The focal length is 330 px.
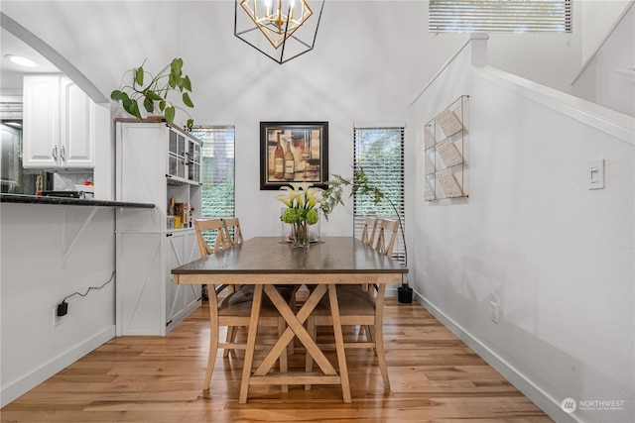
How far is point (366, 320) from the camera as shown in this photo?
190 cm

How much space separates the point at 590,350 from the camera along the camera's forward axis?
144 centimetres

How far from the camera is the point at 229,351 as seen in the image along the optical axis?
2.47m

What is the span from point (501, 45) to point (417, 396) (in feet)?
14.1

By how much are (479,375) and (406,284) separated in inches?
76.3

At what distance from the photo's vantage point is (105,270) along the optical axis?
2.73 metres

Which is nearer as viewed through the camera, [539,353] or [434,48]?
[539,353]

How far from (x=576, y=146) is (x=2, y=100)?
4.76 metres

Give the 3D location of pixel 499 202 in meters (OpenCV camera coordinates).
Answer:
(1.20, -0.06, 2.17)

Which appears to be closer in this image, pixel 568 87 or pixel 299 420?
pixel 299 420

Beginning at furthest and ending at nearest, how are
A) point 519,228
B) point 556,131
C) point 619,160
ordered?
1. point 519,228
2. point 556,131
3. point 619,160

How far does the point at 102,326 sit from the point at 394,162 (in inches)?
139

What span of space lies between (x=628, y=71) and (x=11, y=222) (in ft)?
15.5

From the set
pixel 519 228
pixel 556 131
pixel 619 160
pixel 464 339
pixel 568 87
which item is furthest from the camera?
pixel 568 87

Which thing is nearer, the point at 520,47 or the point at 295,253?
the point at 295,253

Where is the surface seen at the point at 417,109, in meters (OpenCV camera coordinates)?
(1.19, -1.22, 3.94)

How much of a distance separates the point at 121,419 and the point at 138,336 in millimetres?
1273

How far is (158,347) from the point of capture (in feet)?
8.52

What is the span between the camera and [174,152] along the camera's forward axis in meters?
3.11

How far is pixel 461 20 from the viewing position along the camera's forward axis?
13.9 feet

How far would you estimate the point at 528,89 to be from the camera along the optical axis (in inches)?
73.6

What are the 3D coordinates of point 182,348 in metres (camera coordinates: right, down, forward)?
(-1.06, 1.07, 2.58)

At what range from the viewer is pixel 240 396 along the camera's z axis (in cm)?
179
